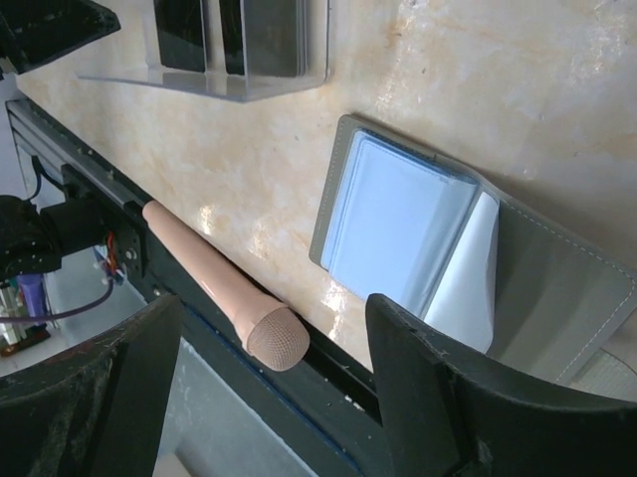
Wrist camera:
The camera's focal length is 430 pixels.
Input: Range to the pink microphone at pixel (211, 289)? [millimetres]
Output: 365 millimetres from the camera.
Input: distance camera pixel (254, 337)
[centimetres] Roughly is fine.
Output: Maybe 32 centimetres.
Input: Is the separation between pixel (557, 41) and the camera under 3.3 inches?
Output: no
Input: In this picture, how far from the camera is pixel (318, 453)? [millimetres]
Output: I'd say 378 millimetres.
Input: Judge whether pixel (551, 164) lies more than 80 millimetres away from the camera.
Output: yes
